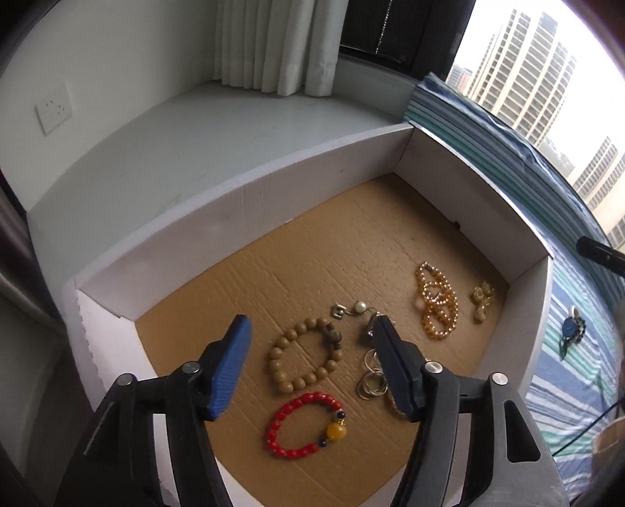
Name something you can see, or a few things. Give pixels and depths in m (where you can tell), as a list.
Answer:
- pearl earring (359, 307): 0.242 m
- red bracelet (305, 425)
- amber bead strand (436, 302)
- white box (273, 194): 0.232 m
- wooden bead bracelet (305, 358)

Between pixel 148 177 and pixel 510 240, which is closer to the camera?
pixel 510 240

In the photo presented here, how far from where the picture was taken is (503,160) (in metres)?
0.43

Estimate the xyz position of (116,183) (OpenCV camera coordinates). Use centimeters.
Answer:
(-34.1, -13.3, 30.7)

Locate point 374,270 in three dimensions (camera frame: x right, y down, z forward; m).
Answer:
(0.076, 0.014, 0.277)

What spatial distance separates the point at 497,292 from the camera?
288mm

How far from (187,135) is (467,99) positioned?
27.71 inches

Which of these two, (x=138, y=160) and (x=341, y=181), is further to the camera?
(x=138, y=160)

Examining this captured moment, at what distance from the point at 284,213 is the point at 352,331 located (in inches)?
5.94

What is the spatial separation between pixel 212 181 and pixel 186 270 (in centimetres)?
16.7

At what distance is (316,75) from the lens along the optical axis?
49.5cm

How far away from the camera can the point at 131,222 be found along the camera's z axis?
27.1 centimetres

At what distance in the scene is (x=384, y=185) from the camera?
364mm

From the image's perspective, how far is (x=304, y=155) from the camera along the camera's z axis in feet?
0.73

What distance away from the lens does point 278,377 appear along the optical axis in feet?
0.66

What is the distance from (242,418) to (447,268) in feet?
1.00

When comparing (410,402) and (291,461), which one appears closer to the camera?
(410,402)

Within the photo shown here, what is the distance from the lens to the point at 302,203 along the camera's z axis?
28.4 centimetres
